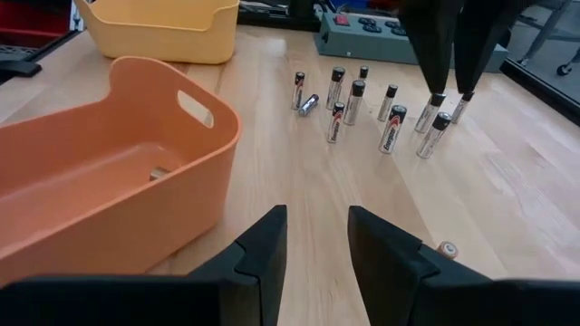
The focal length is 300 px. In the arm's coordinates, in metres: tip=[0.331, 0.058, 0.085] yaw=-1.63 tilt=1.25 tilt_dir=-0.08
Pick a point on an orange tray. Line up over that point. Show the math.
Orange tray: at (93, 220)
Where the gripper would land: (300, 325)
Gap right in the picture: about -0.088 m
Gap up in the picture: about 0.005 m
Picture right, in the arm's axes = (cos(yaw), sin(yaw)) = (cos(-1.63), sin(-1.63)) = (-0.059, -0.998)
Picture up, in the arm's axes = (-sin(yaw), cos(yaw)) = (0.998, -0.059)
Move = gap right * picture right + gap up * picture up = -0.088 * (-0.059, -0.998) + 0.005 * (0.998, -0.059) = (0.010, 0.088) m
New position = tip + move = (0.331, 0.058) + (0.010, 0.088) = (0.341, 0.146) m
Distance to move = sqrt(0.010^2 + 0.088^2) = 0.089 m
Lined up to begin with (within 0.02 m)? 0.089 >= 0.02, so no
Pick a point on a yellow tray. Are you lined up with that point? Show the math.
Yellow tray: at (164, 30)
Where the gripper would land: (300, 325)
Gap right in the picture: about -0.168 m
Gap up in the picture: about 0.319 m
Picture right, in the arm's axes = (cos(yaw), sin(yaw)) = (cos(-1.63), sin(-1.63)) = (-0.059, -0.998)
Picture up, in the arm's axes = (-sin(yaw), cos(yaw)) = (0.998, -0.059)
Move = gap right * picture right + gap up * picture up = -0.168 * (-0.059, -0.998) + 0.319 * (0.998, -0.059) = (0.328, 0.149) m
New position = tip + move = (0.331, 0.058) + (0.328, 0.149) = (0.659, 0.207) m
Distance to move = sqrt(0.328^2 + 0.149^2) = 0.360 m
Lined up (within 0.02 m)? 0.360 >= 0.02, so no
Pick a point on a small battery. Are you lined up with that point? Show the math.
Small battery: at (400, 110)
Where the gripper would land: (300, 325)
Gap right in the picture: about 0.095 m
Gap up in the picture: about 0.176 m
Picture right, in the arm's axes = (cos(yaw), sin(yaw)) = (cos(-1.63), sin(-1.63)) = (-0.059, -0.998)
Picture up, in the arm's axes = (-sin(yaw), cos(yaw)) = (0.998, -0.059)
Move = gap right * picture right + gap up * picture up = 0.095 * (-0.059, -0.998) + 0.176 * (0.998, -0.059) = (0.170, -0.105) m
New position = tip + move = (0.331, 0.058) + (0.170, -0.105) = (0.501, -0.047) m
Distance to move = sqrt(0.170^2 + (-0.105)^2) = 0.200 m
Lined up (within 0.02 m)? 0.200 >= 0.02, so no
